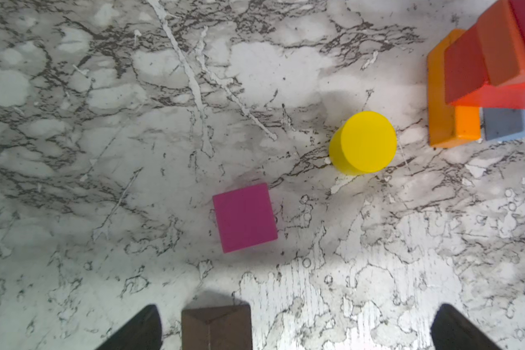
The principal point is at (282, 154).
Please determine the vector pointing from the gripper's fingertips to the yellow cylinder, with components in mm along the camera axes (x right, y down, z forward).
(36, -61, 48)
